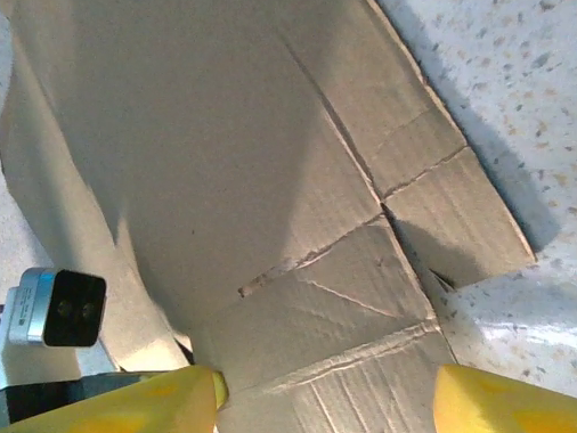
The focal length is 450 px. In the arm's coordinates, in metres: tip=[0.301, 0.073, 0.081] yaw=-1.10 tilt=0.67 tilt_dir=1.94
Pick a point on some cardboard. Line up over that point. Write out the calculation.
Cardboard: at (220, 109)
Going straight down, the gripper lands at: (462, 257)
Offset right in the picture ≈ -0.113 m
Offset up in the picture ≈ 0.038 m
Picture right, in the arm's axes = (cos(yaw), sin(yaw)) = (cos(-1.10), sin(-1.10)) = (0.454, -0.891)
Picture up, in the arm's axes = (-sin(yaw), cos(yaw)) = (0.891, 0.454)
Move = offset right × picture right + offset up × picture up = -0.113 × (0.454, -0.891) + 0.038 × (0.891, 0.454) = (-0.017, 0.118) m
Goal = tip + move = (0.301, 0.073) + (-0.017, 0.118) = (0.284, 0.191) m
Distance to move = √((-0.017)² + 0.118²) = 0.119 m
Lined up before moving (within 0.02 m)? 0.119 ≥ 0.02, so no
